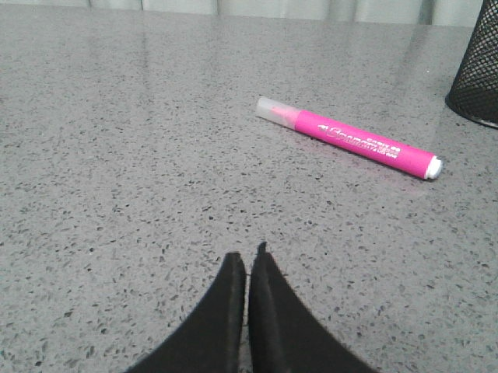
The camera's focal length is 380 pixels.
how far in front of the tool tip is the pen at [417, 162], along the approach
No need to be exact. Use a full sentence. -> Projected onto the approach axis, the distance from the fingertips to the pen comes to 0.12 m.
Which way is the pen from the fingertips, left or right, and how far? No need to be exact. Use a full sentence. -> The left-right offset of the pen with respect to the end effector is 0.10 m to the right.
